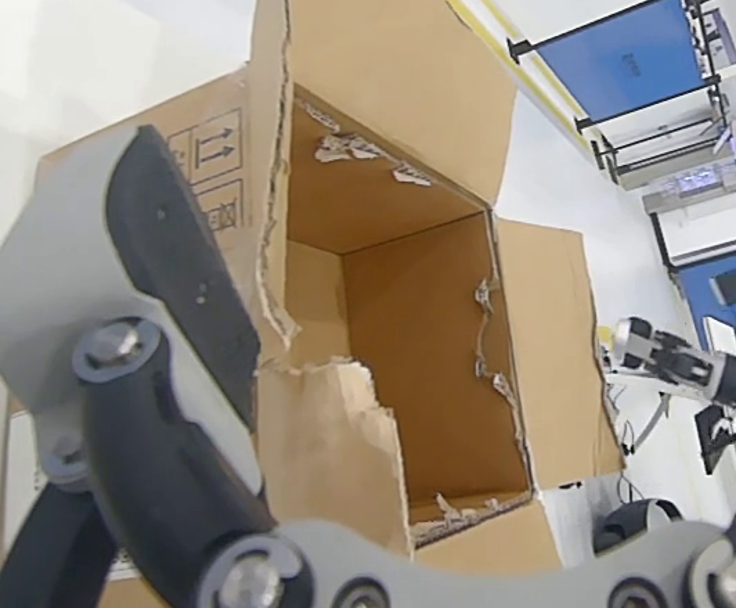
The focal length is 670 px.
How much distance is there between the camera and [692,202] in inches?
241.75

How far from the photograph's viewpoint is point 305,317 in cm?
60.3

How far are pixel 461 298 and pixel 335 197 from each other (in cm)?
15.0

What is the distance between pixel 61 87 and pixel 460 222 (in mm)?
323

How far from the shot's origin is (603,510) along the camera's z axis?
9.907ft

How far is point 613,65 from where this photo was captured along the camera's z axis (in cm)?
367.7

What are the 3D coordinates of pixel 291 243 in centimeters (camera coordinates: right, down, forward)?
(-6.7, -5.4, 60.8)

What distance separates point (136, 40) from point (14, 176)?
148 millimetres

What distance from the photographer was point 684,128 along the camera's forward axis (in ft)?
15.248

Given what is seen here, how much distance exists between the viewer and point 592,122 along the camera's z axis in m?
4.404

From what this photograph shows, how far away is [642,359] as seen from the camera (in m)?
0.721

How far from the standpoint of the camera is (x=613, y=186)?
5.249 m

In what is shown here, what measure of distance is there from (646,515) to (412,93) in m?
2.726

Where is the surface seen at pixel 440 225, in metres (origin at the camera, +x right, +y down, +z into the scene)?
(0.064, -0.069, 0.597)

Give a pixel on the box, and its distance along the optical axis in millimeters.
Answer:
(411, 301), 618 millimeters
